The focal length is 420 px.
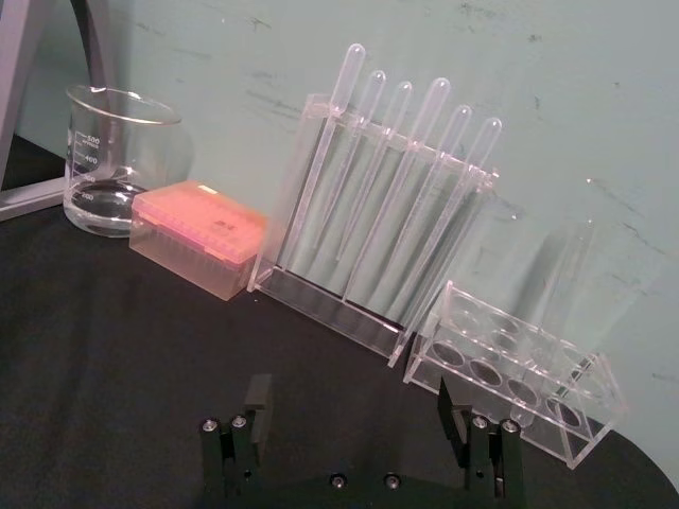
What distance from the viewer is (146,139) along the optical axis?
1.182 feet

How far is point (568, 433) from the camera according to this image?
1.188 ft

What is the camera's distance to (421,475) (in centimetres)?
28.7

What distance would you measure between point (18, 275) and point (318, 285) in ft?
0.854

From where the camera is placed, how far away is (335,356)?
14.19 inches

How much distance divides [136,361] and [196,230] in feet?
0.402

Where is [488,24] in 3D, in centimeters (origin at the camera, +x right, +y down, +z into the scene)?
(11.8, -17.9, 32.2)

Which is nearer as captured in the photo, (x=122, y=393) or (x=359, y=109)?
(x=122, y=393)

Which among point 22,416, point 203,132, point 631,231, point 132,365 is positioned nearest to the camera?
point 22,416

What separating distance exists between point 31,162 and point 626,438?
68.3cm

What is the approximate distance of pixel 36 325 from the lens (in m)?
0.281

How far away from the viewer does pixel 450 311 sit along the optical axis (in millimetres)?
376

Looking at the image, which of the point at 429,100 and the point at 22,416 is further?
the point at 429,100

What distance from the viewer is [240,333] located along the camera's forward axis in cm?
34.4

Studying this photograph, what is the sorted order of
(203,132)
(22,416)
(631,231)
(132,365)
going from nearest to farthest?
(22,416)
(132,365)
(631,231)
(203,132)

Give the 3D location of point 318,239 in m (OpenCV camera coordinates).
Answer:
(-0.019, -0.016, 0.430)

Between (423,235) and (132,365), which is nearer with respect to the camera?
(132,365)

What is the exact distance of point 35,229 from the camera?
1.190ft

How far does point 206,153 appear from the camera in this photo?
0.439 m

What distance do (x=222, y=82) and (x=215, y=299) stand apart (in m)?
0.211

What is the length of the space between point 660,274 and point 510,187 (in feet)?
0.475

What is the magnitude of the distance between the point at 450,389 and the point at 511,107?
27.0cm

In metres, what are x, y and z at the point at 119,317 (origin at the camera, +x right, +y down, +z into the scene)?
(-0.164, 0.047, 0.312)
